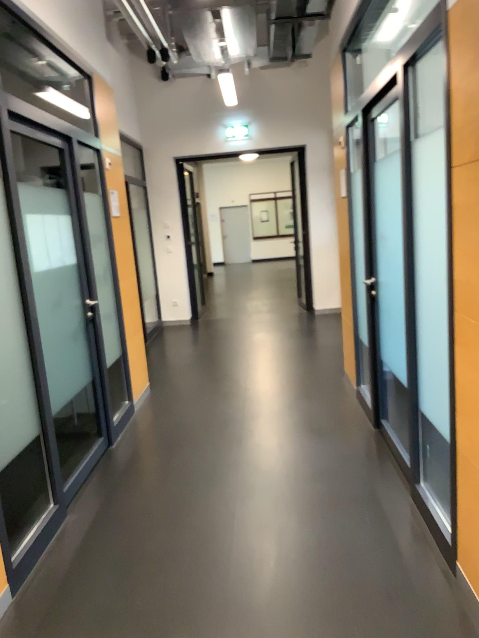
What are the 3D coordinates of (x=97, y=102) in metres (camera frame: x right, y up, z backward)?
(-1.05, 1.58, -3.94)

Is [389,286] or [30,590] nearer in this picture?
[30,590]

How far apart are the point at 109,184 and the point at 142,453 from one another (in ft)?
6.66

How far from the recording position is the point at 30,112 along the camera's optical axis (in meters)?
2.72

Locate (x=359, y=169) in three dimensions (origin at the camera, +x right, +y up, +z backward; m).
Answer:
(0.75, 0.93, -3.39)

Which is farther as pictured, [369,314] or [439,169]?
[369,314]

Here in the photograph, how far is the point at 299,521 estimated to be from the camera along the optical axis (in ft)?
8.56

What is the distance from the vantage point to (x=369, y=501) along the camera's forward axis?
273cm

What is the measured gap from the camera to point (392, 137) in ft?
9.26

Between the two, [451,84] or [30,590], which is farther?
[30,590]

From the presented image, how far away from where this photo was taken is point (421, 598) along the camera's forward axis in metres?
2.03

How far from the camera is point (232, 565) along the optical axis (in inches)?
90.9

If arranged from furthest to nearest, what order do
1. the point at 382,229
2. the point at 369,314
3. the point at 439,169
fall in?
the point at 369,314, the point at 382,229, the point at 439,169

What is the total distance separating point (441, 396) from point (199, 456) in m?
1.79

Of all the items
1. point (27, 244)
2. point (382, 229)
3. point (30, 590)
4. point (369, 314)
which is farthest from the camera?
point (369, 314)

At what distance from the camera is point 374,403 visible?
3.79 meters

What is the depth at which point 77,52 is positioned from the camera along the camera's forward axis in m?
3.73

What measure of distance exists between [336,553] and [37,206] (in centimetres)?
244

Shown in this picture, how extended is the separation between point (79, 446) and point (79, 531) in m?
0.77

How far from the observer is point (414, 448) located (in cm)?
277

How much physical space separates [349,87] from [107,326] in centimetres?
253

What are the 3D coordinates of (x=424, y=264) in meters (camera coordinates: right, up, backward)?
(0.76, 0.22, -2.22)

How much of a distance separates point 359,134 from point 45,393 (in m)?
2.37
